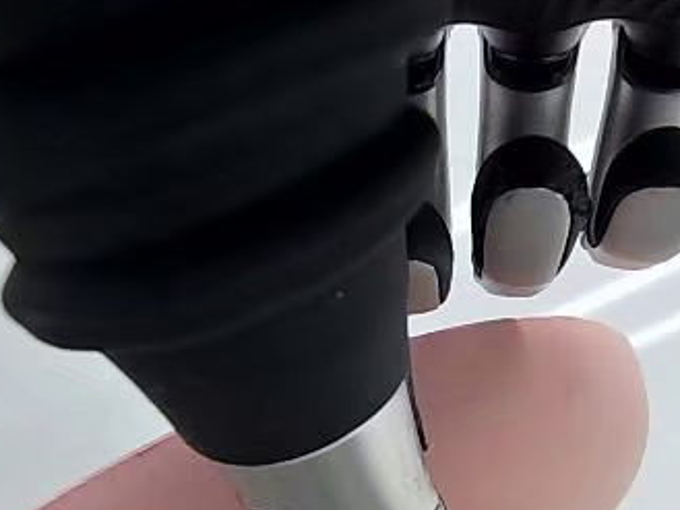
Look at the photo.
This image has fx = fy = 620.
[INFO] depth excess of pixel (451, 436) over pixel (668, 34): 0.029 m
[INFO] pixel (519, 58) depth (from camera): 0.113 m
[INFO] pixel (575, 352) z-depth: 0.139 m
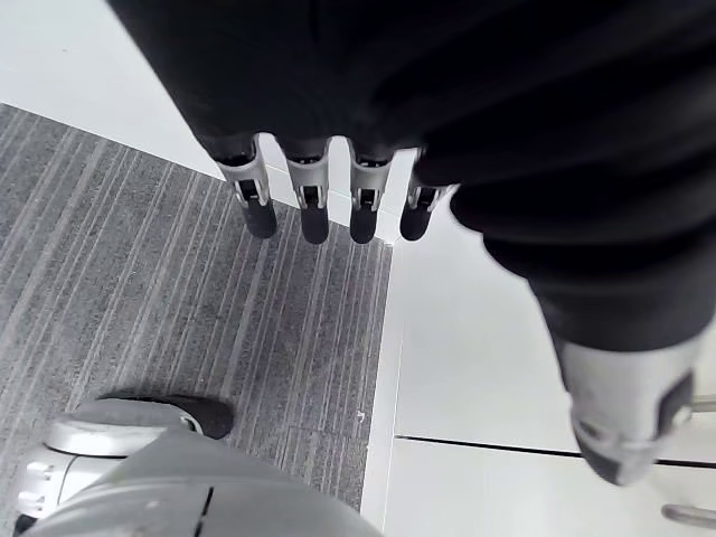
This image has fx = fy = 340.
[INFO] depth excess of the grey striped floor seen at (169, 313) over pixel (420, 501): 0.115 m
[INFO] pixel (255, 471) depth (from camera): 0.202 m
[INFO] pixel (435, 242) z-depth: 0.612 m
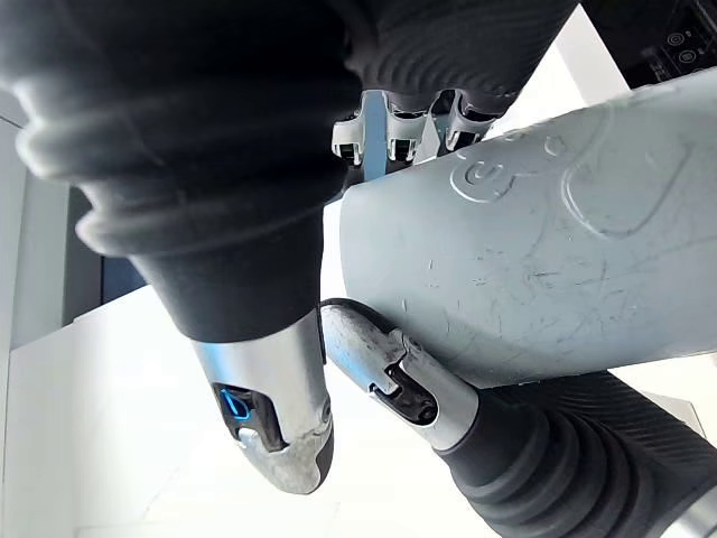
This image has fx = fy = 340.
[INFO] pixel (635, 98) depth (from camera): 0.084 m
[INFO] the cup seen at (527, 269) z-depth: 0.093 m
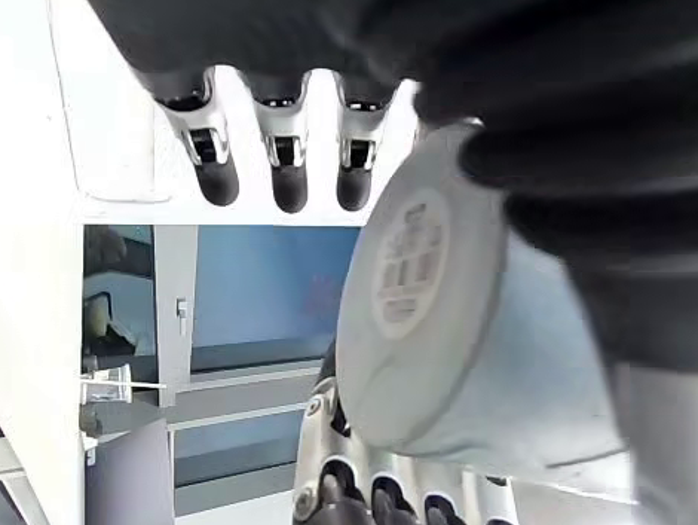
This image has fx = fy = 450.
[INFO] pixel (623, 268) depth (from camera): 0.061 m
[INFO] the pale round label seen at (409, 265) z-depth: 0.127 m
